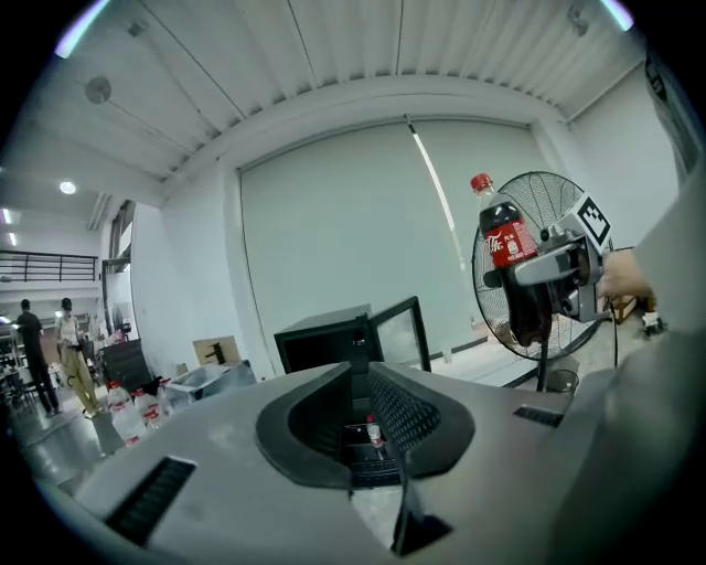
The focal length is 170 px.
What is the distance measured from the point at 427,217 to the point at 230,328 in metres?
1.771

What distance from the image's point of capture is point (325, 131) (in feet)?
4.033

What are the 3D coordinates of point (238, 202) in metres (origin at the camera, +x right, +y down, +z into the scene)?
(-1.103, -0.764, 1.321)

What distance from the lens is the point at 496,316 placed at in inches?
19.56

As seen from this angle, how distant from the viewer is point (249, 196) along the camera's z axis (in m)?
1.328

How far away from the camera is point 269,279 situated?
130.9 centimetres

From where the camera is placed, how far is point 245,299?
1235mm

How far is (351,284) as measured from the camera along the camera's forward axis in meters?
1.237

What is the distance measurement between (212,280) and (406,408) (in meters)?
1.610

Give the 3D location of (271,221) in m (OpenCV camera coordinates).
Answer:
(-0.706, -0.524, 1.302)

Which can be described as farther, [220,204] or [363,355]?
[220,204]

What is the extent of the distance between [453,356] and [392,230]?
1102mm

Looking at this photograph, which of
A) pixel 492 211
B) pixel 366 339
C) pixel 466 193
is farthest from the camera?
pixel 466 193

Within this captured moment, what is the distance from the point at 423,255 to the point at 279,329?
4.245 feet

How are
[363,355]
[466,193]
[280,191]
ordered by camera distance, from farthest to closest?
[280,191], [466,193], [363,355]

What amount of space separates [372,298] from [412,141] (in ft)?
4.625

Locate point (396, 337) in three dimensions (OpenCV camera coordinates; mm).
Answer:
(176, 228, 659)

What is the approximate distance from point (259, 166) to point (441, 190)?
1.693 m

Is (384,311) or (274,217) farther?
(274,217)

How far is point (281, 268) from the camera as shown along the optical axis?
129.5 centimetres

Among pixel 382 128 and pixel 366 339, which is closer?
pixel 366 339

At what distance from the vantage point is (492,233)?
17.8 cm

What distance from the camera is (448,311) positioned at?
1167mm
